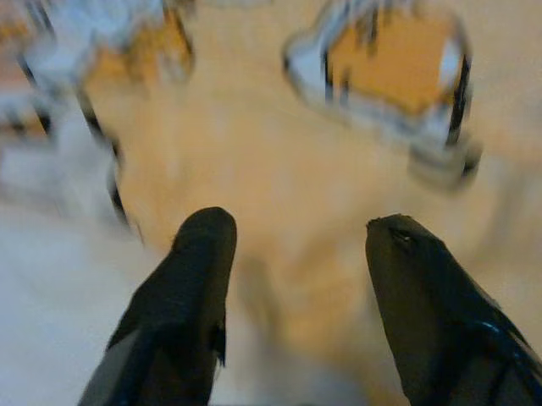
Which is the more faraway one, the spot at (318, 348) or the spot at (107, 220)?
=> the spot at (107, 220)
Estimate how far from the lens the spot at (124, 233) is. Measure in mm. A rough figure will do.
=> roughly 204mm
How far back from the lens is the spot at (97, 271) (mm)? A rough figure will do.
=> roughly 191mm
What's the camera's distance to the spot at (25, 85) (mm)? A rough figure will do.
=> roughly 309mm
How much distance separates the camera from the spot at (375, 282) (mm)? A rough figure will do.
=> roughly 101mm
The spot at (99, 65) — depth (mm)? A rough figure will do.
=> roughly 309mm
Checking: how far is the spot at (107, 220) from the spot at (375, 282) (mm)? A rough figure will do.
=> roughly 169mm
